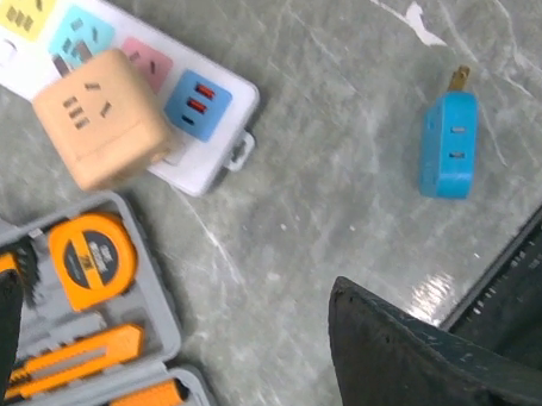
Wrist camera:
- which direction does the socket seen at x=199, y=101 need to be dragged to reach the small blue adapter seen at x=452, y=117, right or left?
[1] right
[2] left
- [1]
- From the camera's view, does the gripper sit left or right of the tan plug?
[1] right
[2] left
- [1]
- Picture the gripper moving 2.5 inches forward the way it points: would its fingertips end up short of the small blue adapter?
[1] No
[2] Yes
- [2]
